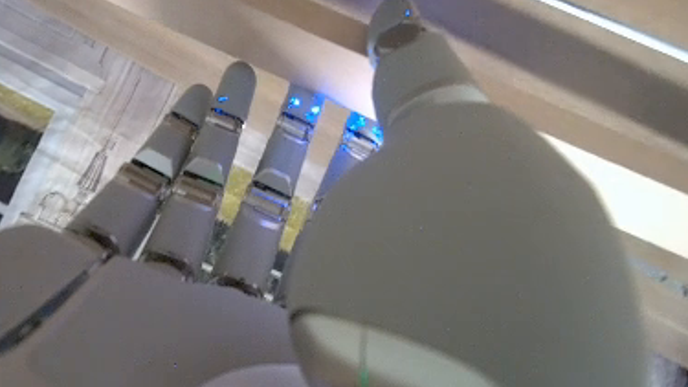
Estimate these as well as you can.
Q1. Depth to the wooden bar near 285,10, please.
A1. 12.7 cm.

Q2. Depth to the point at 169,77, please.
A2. 46.6 cm.

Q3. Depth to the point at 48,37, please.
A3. 44.5 cm.

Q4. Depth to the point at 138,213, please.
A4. 10.3 cm.

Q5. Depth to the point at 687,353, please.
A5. 60.4 cm.

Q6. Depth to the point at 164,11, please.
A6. 13.5 cm.

